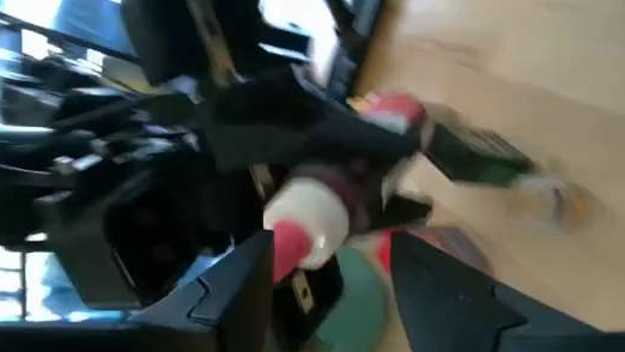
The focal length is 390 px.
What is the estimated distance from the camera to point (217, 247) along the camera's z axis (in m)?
0.185

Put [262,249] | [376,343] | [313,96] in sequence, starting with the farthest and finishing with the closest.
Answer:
1. [376,343]
2. [313,96]
3. [262,249]

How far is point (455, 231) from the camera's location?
400mm

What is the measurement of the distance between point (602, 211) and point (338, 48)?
410 millimetres

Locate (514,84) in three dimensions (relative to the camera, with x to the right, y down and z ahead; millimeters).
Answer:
(186, -85, 366)

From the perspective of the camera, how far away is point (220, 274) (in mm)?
75

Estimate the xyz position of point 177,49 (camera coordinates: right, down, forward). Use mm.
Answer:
(-53, -49, 149)

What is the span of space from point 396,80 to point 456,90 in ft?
0.337

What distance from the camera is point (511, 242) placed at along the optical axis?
1.170 ft

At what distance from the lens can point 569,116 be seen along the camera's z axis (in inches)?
12.69

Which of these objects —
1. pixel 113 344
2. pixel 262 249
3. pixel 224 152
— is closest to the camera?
pixel 113 344

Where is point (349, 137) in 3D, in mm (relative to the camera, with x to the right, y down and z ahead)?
(13, -14, 141)

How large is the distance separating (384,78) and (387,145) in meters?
0.419

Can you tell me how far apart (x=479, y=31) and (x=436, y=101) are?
0.082 m

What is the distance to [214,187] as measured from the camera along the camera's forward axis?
0.176m

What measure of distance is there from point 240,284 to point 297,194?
0.059 m

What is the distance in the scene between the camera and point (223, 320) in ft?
0.195

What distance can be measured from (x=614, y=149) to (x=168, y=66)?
1.035ft

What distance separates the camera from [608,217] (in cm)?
29.3

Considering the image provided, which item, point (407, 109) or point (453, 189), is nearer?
point (407, 109)

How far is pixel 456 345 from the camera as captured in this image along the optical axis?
70 millimetres

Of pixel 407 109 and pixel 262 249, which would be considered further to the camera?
pixel 407 109

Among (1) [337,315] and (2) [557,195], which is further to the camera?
(1) [337,315]
